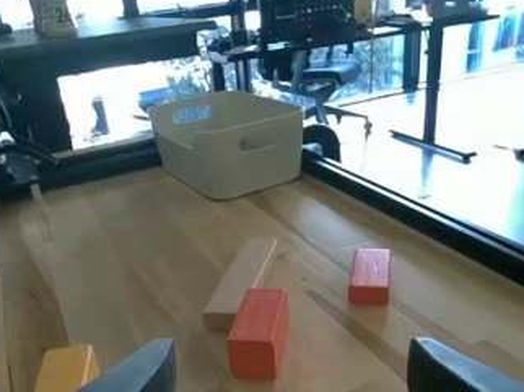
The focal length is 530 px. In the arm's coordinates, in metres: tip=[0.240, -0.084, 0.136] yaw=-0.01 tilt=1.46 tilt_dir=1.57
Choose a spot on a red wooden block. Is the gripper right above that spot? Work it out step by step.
Red wooden block: at (257, 332)
Where the gripper would land: below the picture
Offset right in the picture ≈ -0.016 m
Offset up in the picture ≈ 0.186 m
Picture right, in the arm's axes = (cos(yaw), sin(yaw)) = (cos(-0.01), sin(-0.01)) = (1.000, -0.010)
Picture up, in the arm's axes = (-sin(yaw), cos(yaw)) = (0.010, 1.000)
Move = offset right * picture right + offset up * picture up = -0.016 * (1.000, -0.010) + 0.186 * (0.010, 1.000) = (-0.014, 0.186) m
New position = tip + move = (0.240, -0.084) + (-0.014, 0.186) = (0.226, 0.102) m
Distance to move = sqrt((-0.014)^2 + 0.186^2) = 0.187 m
Lined up (within 0.02 m)? 0.187 >= 0.02, so no
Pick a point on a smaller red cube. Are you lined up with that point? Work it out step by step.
Smaller red cube: at (370, 275)
Where the gripper would land: below the picture
Offset right in the picture ≈ 0.070 m
Offset up in the picture ≈ 0.269 m
Picture right, in the arm's axes = (cos(yaw), sin(yaw)) = (cos(-0.01), sin(-0.01)) = (1.000, -0.010)
Picture up, in the arm's axes = (-sin(yaw), cos(yaw)) = (0.010, 1.000)
Move = offset right * picture right + offset up * picture up = 0.070 * (1.000, -0.010) + 0.269 * (0.010, 1.000) = (0.073, 0.268) m
New position = tip + move = (0.240, -0.084) + (0.073, 0.268) = (0.313, 0.184) m
Distance to move = sqrt(0.073^2 + 0.268^2) = 0.278 m
Lined up (within 0.02 m)? 0.278 >= 0.02, so no
